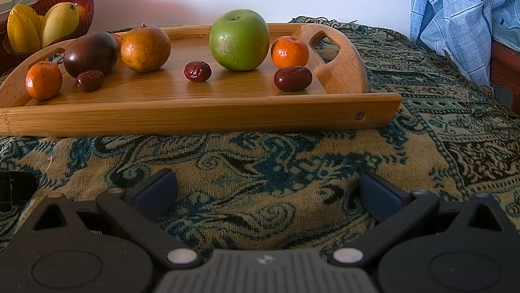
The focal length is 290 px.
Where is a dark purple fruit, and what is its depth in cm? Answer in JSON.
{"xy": [293, 78], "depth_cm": 22.6}
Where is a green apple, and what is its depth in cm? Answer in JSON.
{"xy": [239, 39], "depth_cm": 24.9}
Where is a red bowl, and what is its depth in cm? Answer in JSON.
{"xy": [41, 6], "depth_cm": 47.4}
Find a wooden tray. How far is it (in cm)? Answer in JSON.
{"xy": [160, 102], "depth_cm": 17.8}
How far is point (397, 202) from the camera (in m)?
0.090
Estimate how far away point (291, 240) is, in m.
0.121
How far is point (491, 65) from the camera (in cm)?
42.5
